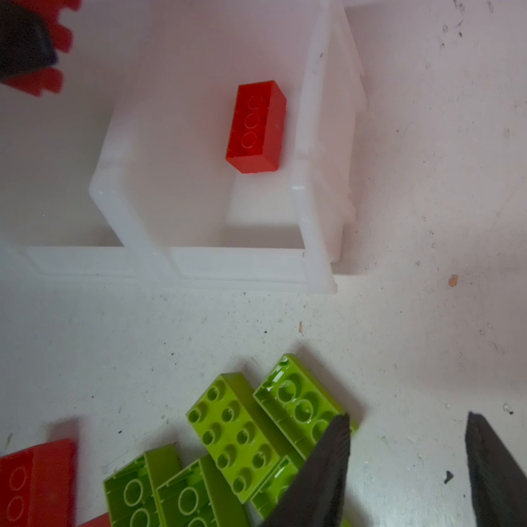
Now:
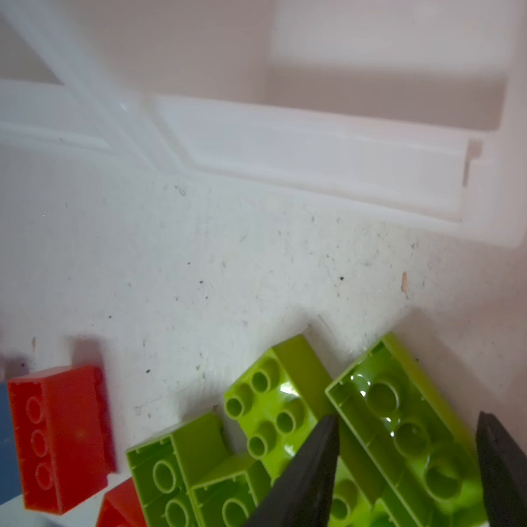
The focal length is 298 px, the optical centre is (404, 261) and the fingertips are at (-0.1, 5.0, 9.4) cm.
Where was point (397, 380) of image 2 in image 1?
[295, 379]
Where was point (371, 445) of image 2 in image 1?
[280, 422]
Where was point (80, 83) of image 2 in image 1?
[135, 244]
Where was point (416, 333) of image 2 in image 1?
[308, 354]
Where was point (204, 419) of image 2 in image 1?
[167, 447]
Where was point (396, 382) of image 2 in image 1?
[295, 380]
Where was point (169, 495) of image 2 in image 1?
[135, 506]
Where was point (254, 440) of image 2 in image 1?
[206, 435]
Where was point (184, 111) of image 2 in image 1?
[183, 251]
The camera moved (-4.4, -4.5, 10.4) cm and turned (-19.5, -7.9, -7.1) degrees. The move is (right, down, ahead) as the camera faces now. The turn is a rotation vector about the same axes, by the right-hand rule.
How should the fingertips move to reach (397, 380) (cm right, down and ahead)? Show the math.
Match in image 1: (295, 379)
Lens distortion: small
With the camera's turn undone = (295, 379) rotated by (19.5, 7.9, 7.1) degrees = (339, 259)
Disparity in y = 259 − 380 = -121 px
Pixels from centre = 259 − 261 = -2 px
Depth = (focal length × move down − pixels from centre × move ahead) ÷ disparity = (298 × (-4.5) − (-2) × 10.4) ÷ (-121) = (-1341 − (-20.8)) ÷ (-121) = -1320.2 ÷ (-121) = 10.9 cm
Right of the camera ≈ -0.2 cm
Down from the camera ≈ 4.1 cm
Offset = (right, down, depth) − fingertips = (-0.2, 4.1, 10.9) − (-0.1, 5.0, 9.4) = (-0.1, -0.9, 1.5) cm
Between the fingers? no
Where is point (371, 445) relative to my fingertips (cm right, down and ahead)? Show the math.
Match in image 1: (280, 422)
Lens distortion: small
With the camera's turn undone = (280, 422) rotated by (19.5, 7.9, 7.1) degrees = (326, 292)
Disparity in y = 292 − 445 = -153 px
Pixels from centre = 292 − 261 = 31 px
Depth = (focal length × move down − pixels from centre × move ahead) ÷ disparity = (298 × (-4.5) − 31 × 10.4) ÷ (-153) = (-1341 − 322.4) ÷ (-153) = -1663.4 ÷ (-153) = 10.9 cm
Right of the camera ≈ -1.2 cm
Down from the camera ≈ 6.4 cm
Offset = (right, down, depth) − fingertips = (-1.2, 6.4, 10.9) − (-0.1, 5.0, 9.4) = (-1.1, 1.4, 1.5) cm
Between the fingers? maybe
